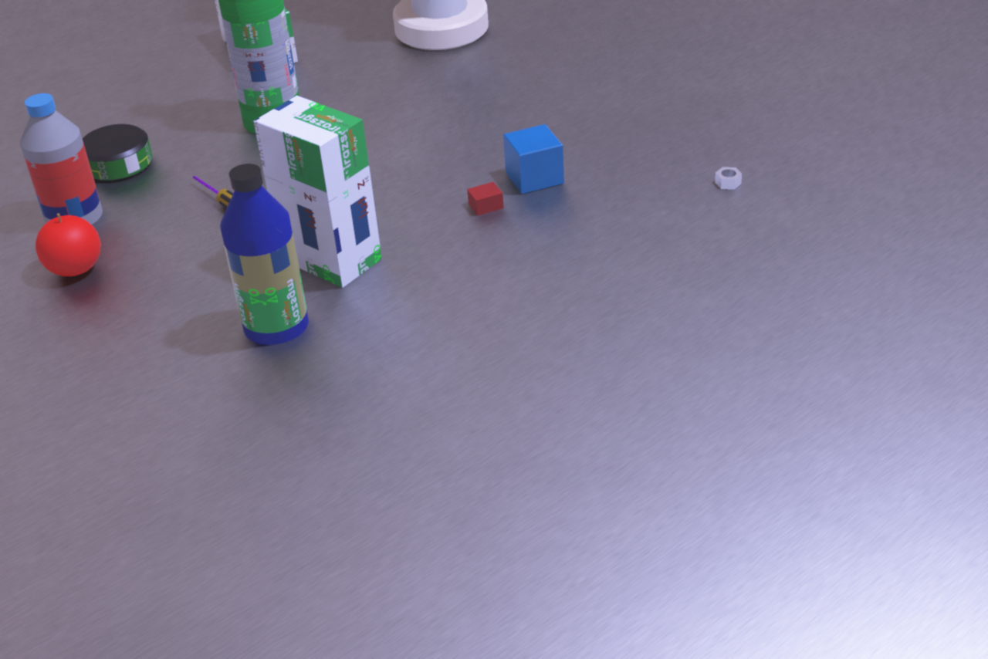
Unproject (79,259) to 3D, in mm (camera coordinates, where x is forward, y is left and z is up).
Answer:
(1432, 443, 75)

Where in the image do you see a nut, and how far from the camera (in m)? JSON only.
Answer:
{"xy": [728, 177], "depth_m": 1.514}

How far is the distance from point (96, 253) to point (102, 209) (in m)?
0.13

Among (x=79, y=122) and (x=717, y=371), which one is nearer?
(x=717, y=371)

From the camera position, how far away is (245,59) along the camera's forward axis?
5.310ft

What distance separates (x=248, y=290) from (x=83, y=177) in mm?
329

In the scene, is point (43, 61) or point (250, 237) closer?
point (250, 237)

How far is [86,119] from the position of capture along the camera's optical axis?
1.74 metres

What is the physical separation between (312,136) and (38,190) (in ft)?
1.26

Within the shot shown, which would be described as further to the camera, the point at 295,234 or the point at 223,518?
the point at 295,234

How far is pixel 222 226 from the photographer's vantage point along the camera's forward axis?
128.5cm

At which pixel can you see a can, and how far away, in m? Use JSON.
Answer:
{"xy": [117, 152], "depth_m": 1.599}

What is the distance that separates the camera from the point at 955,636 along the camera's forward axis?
1018 millimetres

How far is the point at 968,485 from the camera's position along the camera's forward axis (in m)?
1.14

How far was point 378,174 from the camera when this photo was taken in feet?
5.22

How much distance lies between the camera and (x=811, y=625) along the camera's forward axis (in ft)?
3.39

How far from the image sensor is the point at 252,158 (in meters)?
1.64

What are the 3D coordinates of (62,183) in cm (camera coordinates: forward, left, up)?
(149.6, 48.0, 16.3)

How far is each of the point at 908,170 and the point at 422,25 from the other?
0.68m
